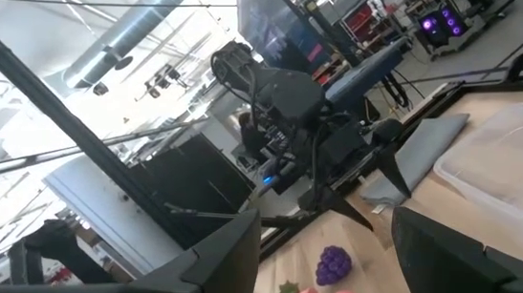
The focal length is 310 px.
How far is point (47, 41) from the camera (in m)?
3.056
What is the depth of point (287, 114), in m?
0.399
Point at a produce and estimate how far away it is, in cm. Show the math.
Position in the image: (333, 269)
Endpoints: (333, 246), (333, 283)
Apparent span = 283 - 246 = 37 px
Physical span ≈ 5.5 cm
Depth = focal length · physical span / apparent span = 310 · 5.5 / 37 = 46.1 cm
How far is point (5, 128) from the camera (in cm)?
336.0
